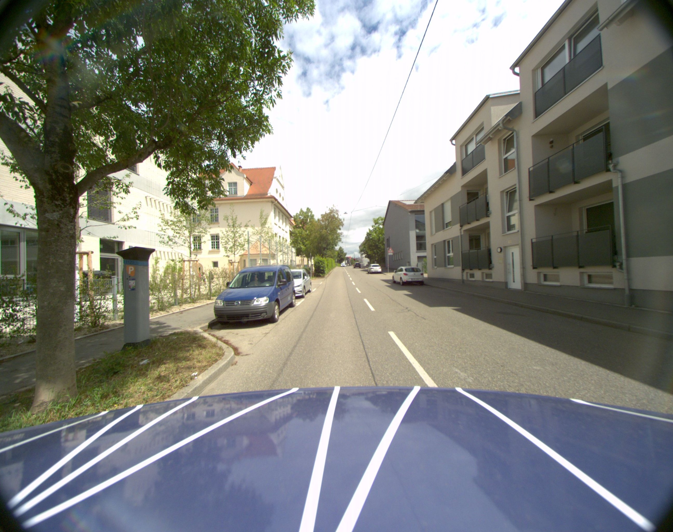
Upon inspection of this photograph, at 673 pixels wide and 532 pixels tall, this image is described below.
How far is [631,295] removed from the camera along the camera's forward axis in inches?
260

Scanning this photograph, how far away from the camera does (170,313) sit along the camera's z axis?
8.36 m

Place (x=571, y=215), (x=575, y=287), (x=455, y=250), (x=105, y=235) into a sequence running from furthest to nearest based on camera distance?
(x=455, y=250) > (x=105, y=235) > (x=571, y=215) > (x=575, y=287)

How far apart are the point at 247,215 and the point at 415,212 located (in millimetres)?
24275

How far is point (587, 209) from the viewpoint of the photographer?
9140mm

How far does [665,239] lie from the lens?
5834mm

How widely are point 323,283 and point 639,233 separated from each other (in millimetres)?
19949

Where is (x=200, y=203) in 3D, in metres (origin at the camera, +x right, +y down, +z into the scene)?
(-2.37, -1.13, 4.09)

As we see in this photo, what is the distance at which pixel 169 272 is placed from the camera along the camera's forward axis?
919 cm

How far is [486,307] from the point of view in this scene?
915 centimetres

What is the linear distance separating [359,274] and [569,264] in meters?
27.0

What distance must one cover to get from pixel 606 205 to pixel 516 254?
329 centimetres

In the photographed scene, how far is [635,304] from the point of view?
6514 millimetres

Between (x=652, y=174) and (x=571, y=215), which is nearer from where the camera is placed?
(x=652, y=174)

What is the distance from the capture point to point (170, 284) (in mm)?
8805

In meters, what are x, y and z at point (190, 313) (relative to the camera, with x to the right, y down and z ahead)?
(-5.50, 1.68, 8.83)

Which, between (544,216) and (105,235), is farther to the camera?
(105,235)

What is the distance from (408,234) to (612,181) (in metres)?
28.1

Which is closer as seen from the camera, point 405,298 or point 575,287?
point 575,287

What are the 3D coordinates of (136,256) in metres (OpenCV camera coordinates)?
(-3.74, -0.22, 4.40)

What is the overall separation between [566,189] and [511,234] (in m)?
3.48

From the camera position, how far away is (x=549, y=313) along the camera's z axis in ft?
23.8

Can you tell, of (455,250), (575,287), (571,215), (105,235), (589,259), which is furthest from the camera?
(455,250)
